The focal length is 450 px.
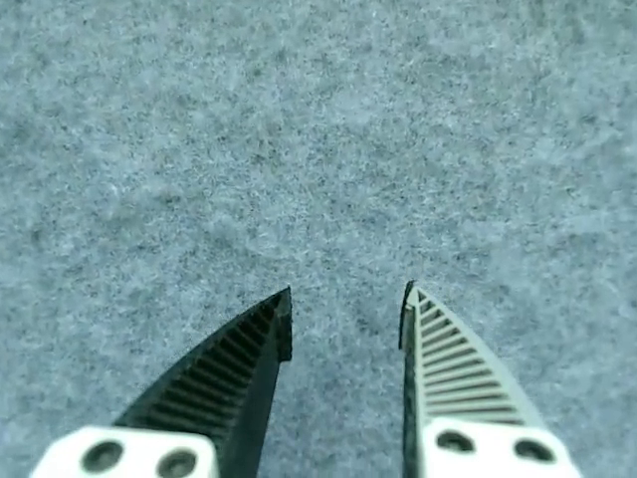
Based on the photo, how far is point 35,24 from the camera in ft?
0.457

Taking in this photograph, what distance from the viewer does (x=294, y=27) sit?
13.7 cm

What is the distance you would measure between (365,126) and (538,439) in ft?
0.302

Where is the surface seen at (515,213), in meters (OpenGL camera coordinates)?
(0.057, 0.008, -0.131)

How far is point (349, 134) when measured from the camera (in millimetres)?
134

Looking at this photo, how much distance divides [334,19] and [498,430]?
0.119 metres

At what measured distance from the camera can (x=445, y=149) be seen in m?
0.133

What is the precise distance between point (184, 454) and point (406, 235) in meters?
0.084

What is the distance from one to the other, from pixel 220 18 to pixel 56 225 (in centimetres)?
8.0

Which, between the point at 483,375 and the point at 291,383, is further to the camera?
the point at 291,383

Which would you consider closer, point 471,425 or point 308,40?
point 471,425

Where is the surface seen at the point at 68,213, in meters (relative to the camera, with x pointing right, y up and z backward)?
(-0.075, 0.008, -0.135)

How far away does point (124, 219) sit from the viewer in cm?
13.4

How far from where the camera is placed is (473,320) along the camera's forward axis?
129 millimetres

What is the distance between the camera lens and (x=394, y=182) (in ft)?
0.436

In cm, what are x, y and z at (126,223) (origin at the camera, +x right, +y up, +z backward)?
(-5.7, 0.5, -13.4)

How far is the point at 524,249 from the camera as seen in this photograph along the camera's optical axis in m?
0.131

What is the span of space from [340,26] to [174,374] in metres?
0.108

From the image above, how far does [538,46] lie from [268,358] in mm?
119

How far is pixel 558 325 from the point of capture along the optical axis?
0.423 feet
